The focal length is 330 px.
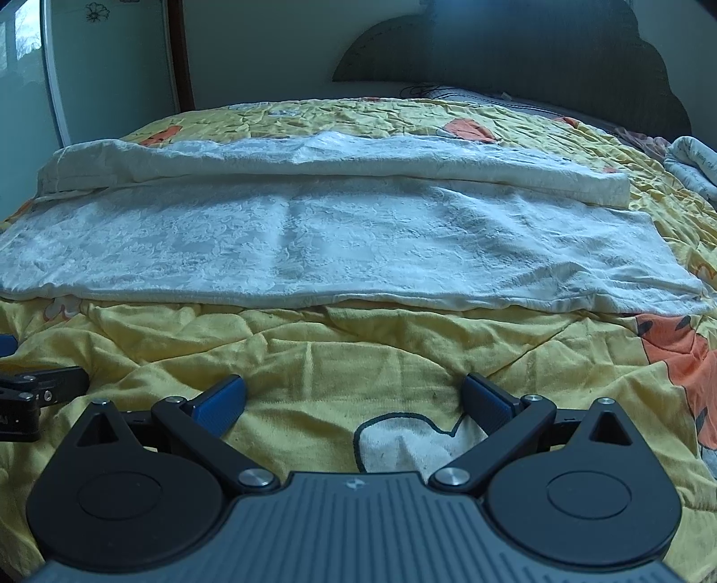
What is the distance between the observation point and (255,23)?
3.404ft

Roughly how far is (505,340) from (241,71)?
1.610 m

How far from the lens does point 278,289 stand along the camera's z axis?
0.597 feet

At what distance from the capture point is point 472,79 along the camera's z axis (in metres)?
1.147

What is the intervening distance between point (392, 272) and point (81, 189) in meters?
0.428

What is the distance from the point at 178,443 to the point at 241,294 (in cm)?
11.8

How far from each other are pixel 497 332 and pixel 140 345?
0.188 m

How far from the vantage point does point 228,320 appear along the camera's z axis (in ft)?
0.560

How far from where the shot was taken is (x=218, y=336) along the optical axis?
6.33 inches

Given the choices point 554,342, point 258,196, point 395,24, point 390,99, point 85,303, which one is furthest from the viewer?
point 395,24

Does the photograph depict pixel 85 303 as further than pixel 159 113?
No

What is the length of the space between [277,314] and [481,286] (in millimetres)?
114

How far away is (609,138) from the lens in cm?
55.8

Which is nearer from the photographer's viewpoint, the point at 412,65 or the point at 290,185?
the point at 290,185

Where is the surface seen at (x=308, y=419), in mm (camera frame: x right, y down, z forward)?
(-20, 47, 129)

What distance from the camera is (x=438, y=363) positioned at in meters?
0.151

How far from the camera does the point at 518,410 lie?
0.090 metres

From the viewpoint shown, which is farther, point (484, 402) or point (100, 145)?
point (100, 145)

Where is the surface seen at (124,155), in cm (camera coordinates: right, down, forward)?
(-27.1, -17.2, 29.3)

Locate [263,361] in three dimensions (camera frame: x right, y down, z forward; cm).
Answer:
(-4.4, 2.8, 15.2)

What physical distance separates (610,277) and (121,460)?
0.940 feet

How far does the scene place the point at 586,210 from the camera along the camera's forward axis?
27.2 cm

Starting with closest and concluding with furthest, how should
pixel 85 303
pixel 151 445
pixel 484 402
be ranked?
pixel 151 445 → pixel 484 402 → pixel 85 303
